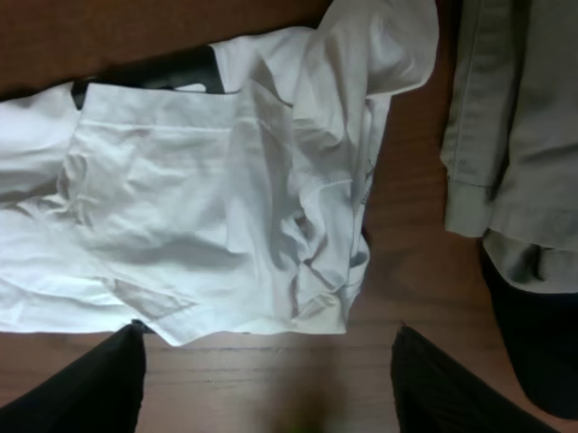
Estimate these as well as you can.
Viewed through the wrist-mounted camera, the grey-beige garment at (549, 152) is displaced vertically from the gripper's boresight by 2 cm up.
The separation between the fingertips and the white garment at (190, 235) measures 14 cm.
Depth-wise, along the approach, the grey-beige garment at (549, 152) lies in front of the fingers by 11 cm.
In this image, the grey-beige garment at (549, 152) sits on the gripper's right.
